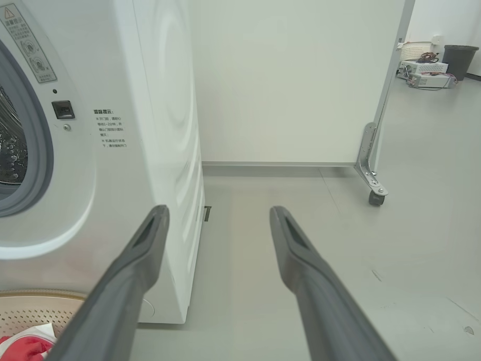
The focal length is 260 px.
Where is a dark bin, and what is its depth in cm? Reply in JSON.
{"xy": [459, 60], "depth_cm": 207.2}
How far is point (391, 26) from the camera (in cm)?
65.5
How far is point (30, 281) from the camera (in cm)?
44.5
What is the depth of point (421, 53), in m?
2.241
